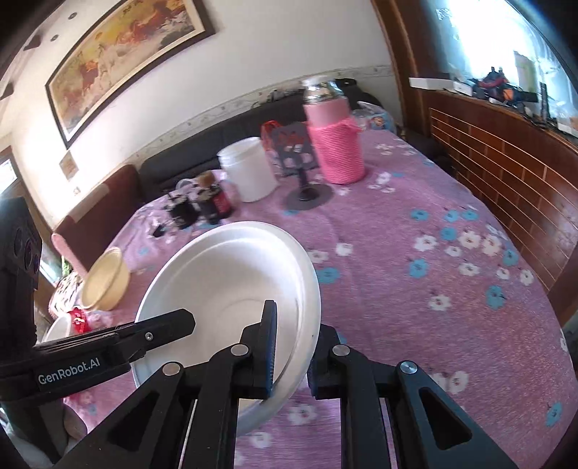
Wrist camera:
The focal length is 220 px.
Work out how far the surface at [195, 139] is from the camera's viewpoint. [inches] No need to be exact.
53 inches, roughly.
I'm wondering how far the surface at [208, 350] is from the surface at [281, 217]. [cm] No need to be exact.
~24 centimeters
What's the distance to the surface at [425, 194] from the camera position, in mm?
Roughly 258 millimeters from the viewpoint.
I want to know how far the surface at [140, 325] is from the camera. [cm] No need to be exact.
That's 10 centimeters.
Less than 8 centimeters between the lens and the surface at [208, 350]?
no
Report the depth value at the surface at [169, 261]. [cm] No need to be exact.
The camera is 15 centimeters from the surface at [169, 261].
